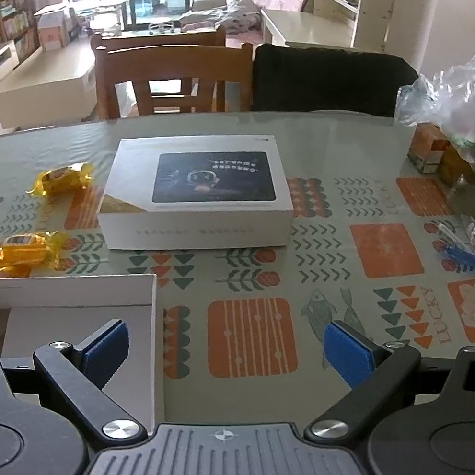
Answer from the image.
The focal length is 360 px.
which way does the white product box located at (172, 191) move in the image to get to the white tablet box located at (31, 312), up or down?
Down
Toward the white tablet box located at (31, 312): must the white product box located at (172, 191) shift left or right in the frame?
Left
The white product box located at (172, 191) wider than 51 centimetres? (Y/N)
N
